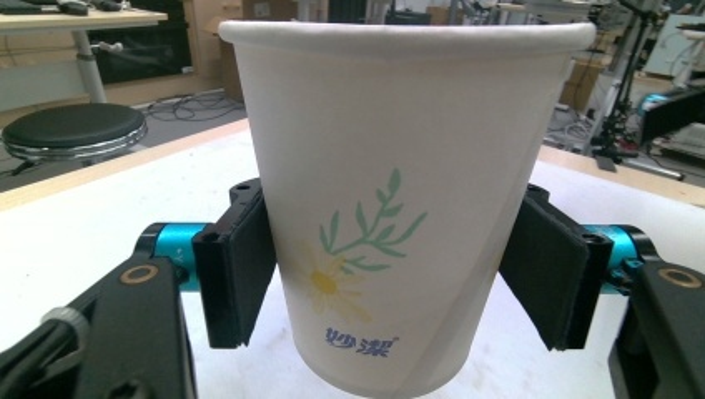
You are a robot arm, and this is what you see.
| spatial distance pixel (428, 326) to the paper cup located at (408, 200) | 3.3 cm |
